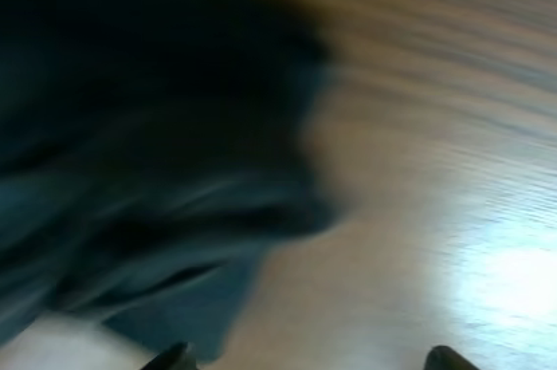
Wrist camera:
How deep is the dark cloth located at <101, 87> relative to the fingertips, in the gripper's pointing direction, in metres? about 0.112 metres
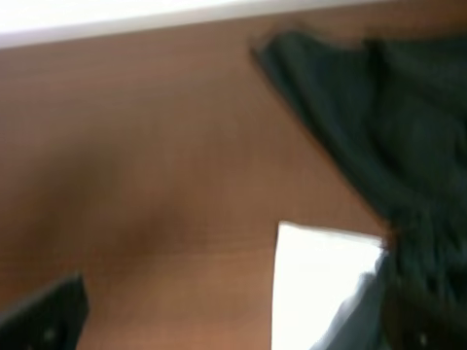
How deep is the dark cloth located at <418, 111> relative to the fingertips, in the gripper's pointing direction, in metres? about 0.251 metres
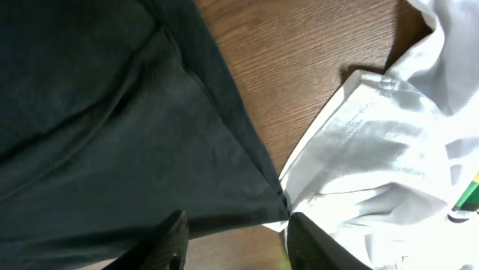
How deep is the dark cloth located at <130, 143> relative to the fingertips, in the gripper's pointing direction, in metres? about 0.109 metres
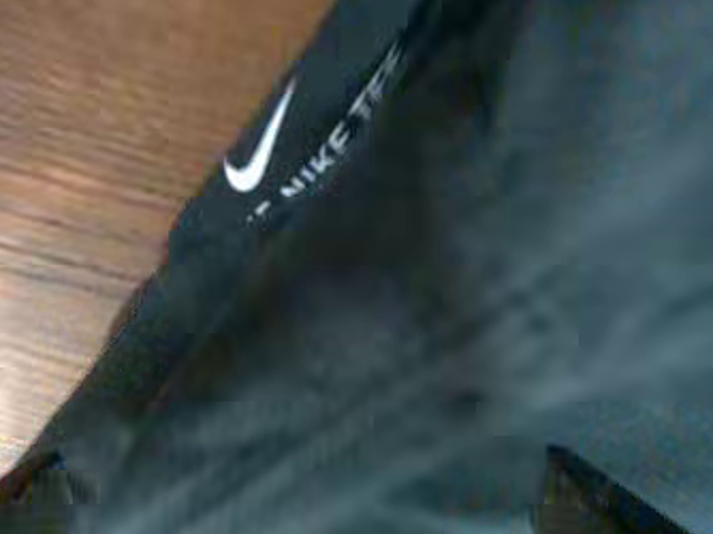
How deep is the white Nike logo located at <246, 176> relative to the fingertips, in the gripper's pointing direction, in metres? about 0.063 metres
